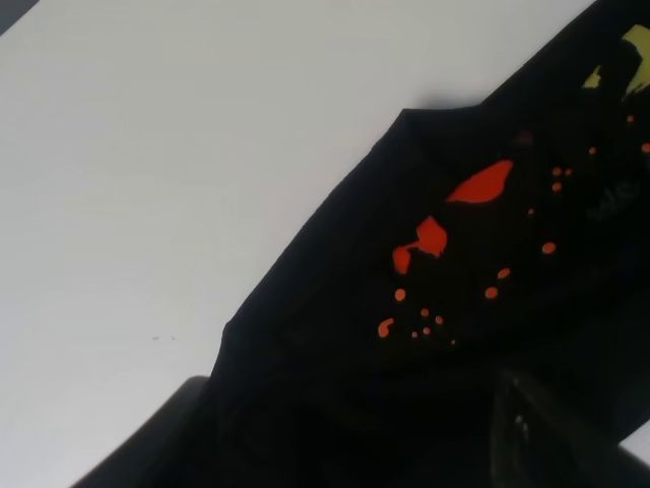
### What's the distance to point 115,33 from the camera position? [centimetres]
29.5

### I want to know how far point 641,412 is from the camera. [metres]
0.236

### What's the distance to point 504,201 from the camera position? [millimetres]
247

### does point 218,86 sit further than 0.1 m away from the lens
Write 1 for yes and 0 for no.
1

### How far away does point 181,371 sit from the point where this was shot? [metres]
0.279

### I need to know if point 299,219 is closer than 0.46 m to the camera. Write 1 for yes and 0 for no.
1

